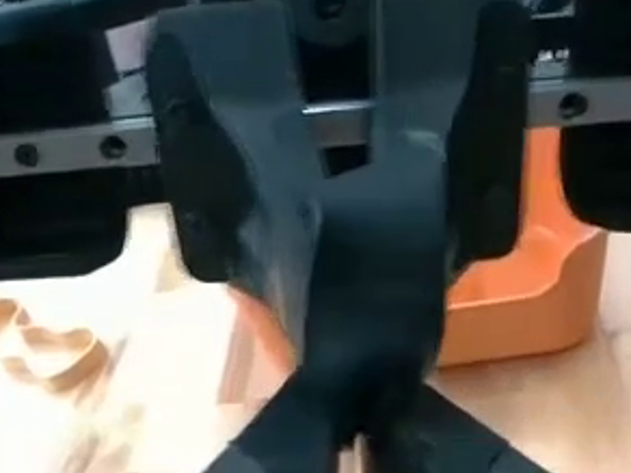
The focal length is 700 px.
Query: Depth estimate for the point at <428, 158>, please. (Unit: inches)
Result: 4.2
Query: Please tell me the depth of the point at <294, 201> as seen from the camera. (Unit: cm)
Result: 10.5
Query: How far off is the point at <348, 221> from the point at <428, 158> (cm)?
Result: 2.0
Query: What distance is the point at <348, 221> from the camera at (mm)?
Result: 95
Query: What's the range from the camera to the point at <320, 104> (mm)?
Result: 156
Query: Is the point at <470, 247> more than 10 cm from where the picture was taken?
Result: Yes.
